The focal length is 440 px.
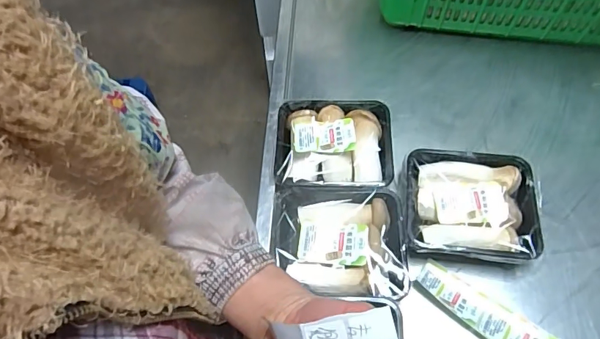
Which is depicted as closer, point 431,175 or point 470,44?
point 431,175

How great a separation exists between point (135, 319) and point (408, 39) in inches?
27.37

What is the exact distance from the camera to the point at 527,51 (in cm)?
74.6

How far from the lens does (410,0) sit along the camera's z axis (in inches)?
28.32

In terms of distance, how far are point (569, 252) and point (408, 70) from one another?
0.36 metres

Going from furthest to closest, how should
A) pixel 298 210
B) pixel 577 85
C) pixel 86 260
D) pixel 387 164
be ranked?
pixel 577 85 > pixel 387 164 > pixel 298 210 > pixel 86 260

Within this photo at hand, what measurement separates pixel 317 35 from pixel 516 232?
48.0 centimetres

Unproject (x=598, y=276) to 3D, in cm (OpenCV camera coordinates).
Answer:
(36.6, 13.1, 53.9)

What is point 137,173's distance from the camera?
25.0 cm

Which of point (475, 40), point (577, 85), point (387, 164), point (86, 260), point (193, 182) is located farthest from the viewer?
point (475, 40)

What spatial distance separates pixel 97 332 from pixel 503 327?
1.488 ft

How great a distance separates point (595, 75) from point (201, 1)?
1822 millimetres

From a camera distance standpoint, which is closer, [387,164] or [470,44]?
[387,164]

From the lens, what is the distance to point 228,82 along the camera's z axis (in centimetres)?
202.7

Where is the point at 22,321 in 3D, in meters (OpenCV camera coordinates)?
(-0.106, 0.058, 0.166)

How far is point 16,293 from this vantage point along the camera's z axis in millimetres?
163

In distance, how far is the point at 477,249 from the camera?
51.5 centimetres

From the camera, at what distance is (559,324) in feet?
1.67

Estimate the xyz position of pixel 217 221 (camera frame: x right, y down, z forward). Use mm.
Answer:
(-68, 43, 357)

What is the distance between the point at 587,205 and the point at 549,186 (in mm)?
51

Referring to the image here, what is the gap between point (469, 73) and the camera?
72.5 cm

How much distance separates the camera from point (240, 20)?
6.529 feet
